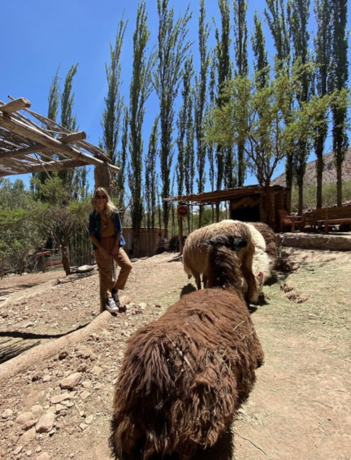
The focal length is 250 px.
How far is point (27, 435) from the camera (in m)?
1.85
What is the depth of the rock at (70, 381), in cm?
240.6
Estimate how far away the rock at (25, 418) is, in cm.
203.5
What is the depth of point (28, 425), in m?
1.97
